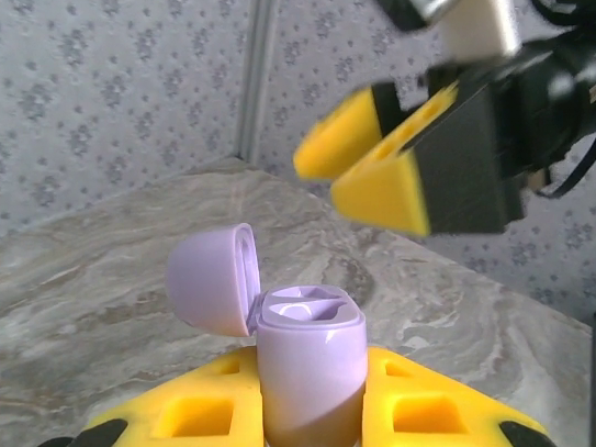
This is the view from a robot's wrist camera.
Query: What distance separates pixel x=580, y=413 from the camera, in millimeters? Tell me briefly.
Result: The depth is 489 mm.
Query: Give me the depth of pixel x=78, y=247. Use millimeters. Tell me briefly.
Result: Somewhere near 577 mm.
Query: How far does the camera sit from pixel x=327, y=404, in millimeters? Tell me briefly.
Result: The depth is 71 mm.
